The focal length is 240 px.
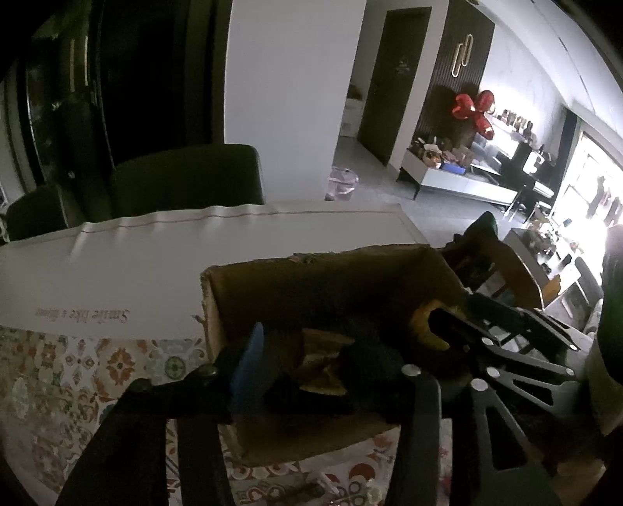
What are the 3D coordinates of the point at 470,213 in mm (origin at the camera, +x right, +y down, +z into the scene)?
(1822, -585, 2220)

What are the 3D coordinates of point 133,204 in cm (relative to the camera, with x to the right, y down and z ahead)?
(-39.9, -13.8, 42.5)

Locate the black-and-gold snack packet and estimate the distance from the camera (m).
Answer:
[323,366], 0.256 m

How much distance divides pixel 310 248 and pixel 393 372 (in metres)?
0.362

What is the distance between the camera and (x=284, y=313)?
25.7 centimetres

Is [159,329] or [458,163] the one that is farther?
[458,163]

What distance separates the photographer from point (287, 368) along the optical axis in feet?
0.874

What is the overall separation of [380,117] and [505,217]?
2.238 metres

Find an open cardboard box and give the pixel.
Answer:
(343,280)

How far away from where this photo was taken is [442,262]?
0.228 m

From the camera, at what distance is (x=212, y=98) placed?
0.843 meters

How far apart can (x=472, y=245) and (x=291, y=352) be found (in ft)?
1.786

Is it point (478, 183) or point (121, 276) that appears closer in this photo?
point (121, 276)

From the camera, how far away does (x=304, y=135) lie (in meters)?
1.117

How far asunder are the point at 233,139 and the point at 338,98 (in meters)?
0.570

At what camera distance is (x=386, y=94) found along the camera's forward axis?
2.247 m

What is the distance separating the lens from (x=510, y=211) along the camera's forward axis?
2.580 m

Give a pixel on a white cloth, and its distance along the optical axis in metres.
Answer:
(156, 265), 0.354 metres

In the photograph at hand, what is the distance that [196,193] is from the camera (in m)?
0.468

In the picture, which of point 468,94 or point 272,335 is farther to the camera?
point 468,94
